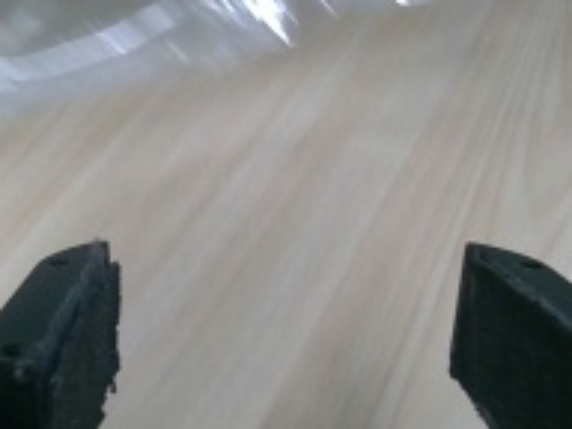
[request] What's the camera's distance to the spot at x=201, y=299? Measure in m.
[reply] About 0.168 m
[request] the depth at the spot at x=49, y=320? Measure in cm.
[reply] About 7.4 cm
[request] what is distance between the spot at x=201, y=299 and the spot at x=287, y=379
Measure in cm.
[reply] About 3.1 cm
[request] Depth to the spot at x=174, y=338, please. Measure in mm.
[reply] About 161 mm
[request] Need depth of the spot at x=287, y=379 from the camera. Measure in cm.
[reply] About 15.7 cm
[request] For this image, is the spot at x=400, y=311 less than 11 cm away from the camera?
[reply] No
